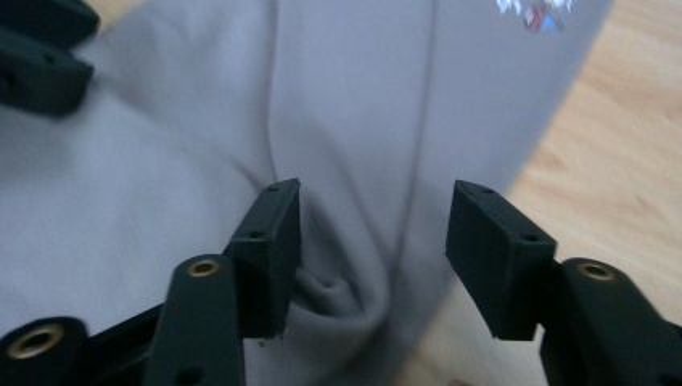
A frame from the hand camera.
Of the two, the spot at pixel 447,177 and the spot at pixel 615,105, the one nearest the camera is the spot at pixel 447,177.
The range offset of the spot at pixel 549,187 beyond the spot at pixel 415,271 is 1.5 inches.
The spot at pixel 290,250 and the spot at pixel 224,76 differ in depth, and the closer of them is the spot at pixel 290,250.
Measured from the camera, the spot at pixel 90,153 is 4.5 inches away.
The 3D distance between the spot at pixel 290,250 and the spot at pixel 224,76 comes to 3.5 inches.
